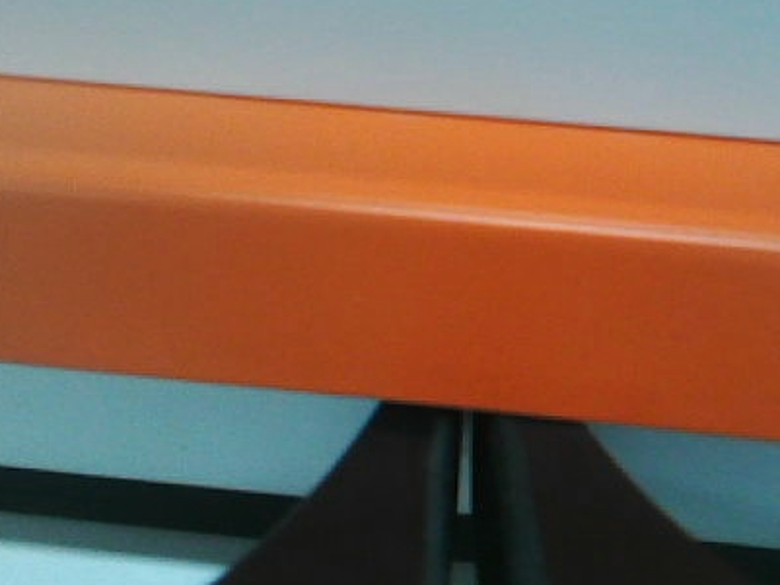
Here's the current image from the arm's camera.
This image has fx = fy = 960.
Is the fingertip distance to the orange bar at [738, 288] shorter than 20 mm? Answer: No.
